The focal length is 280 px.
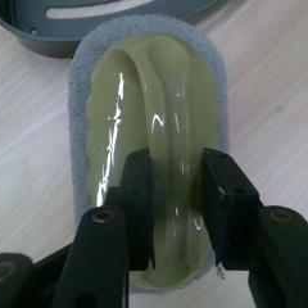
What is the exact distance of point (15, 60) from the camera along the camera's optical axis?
0.627 ft

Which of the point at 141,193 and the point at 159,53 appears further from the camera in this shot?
the point at 159,53

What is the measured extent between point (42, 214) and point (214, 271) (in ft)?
0.47

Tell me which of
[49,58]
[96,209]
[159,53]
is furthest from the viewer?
[49,58]

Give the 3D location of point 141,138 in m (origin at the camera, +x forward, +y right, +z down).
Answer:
(0.102, -0.004, -0.006)

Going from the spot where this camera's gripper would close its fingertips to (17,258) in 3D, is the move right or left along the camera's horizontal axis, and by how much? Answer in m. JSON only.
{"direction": "left", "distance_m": 0.038}

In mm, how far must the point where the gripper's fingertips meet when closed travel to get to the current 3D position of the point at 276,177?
147

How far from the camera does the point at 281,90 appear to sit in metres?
0.22

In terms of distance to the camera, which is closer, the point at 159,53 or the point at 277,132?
the point at 159,53

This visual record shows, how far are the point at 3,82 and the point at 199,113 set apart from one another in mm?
155

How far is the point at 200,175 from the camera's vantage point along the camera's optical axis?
0.10 metres

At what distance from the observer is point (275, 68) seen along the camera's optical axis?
0.22m

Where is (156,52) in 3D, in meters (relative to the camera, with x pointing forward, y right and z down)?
(0.098, 0.001, -0.036)

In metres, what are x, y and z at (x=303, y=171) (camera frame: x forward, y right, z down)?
(0.231, 0.124, 0.014)

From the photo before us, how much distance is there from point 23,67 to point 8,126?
0.04 meters

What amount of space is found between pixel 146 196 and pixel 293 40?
20.8cm

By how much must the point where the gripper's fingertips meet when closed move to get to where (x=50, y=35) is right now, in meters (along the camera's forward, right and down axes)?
(0.075, -0.079, -0.089)

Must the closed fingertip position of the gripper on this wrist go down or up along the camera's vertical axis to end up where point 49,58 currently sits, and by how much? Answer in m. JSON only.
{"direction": "up", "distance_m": 0.075}

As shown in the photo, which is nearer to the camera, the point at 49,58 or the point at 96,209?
the point at 96,209

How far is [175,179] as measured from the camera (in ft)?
0.32

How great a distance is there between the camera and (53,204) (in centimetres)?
20.4

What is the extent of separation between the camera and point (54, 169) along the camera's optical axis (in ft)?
0.66

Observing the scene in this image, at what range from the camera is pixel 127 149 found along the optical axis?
103 mm

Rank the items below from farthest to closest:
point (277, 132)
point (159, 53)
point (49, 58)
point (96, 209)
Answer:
point (277, 132) → point (49, 58) → point (159, 53) → point (96, 209)

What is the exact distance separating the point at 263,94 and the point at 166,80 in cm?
14.8

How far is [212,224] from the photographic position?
8.9 cm
